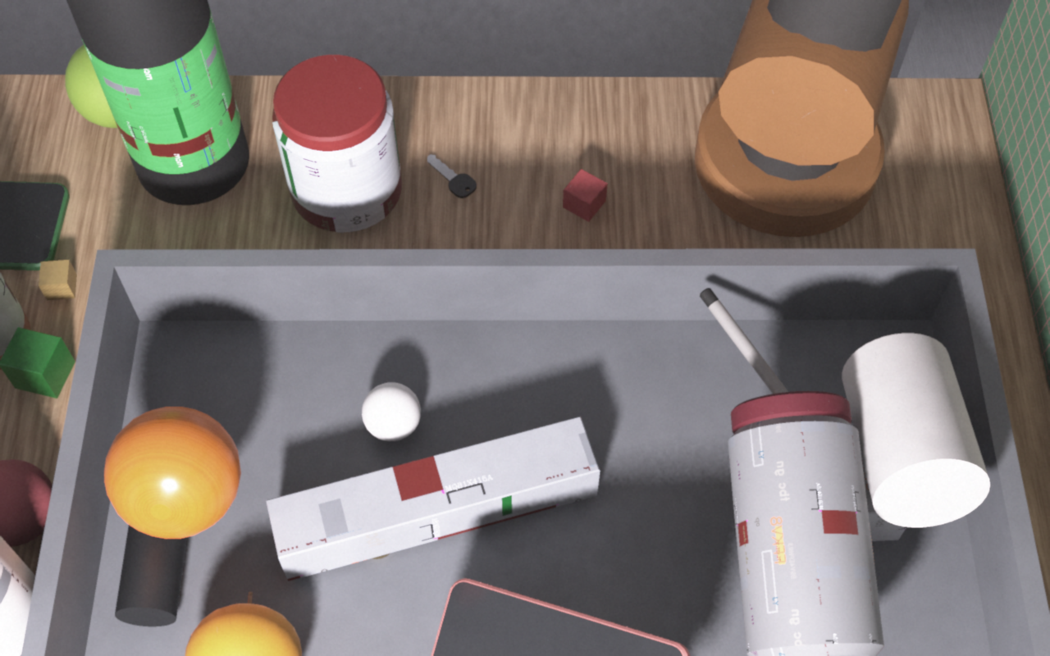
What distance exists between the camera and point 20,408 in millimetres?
951

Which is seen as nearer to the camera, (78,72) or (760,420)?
(760,420)

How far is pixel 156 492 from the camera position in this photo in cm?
80.4

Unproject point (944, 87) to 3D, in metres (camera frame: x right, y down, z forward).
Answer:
(0.339, -0.195, 1.100)

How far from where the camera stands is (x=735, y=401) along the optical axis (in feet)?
3.121

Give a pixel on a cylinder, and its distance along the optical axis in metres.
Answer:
(150, 580), 0.846 metres

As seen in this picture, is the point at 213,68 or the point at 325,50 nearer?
the point at 213,68

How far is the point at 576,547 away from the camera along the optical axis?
0.896 meters

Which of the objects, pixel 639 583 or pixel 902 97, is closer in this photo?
pixel 639 583

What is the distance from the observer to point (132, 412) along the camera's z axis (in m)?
0.946

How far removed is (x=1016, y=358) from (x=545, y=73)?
23.84 inches

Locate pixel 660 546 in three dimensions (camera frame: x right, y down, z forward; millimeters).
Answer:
(90, 144, 897)

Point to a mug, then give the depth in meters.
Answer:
(914, 431), 0.799 meters

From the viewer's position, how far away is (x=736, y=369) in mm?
964

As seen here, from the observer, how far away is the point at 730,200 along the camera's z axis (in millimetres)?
1014

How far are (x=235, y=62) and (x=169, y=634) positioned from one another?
697mm

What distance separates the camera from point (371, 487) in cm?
86.9

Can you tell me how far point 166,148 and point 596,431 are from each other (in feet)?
1.211

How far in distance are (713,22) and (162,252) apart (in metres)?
0.639
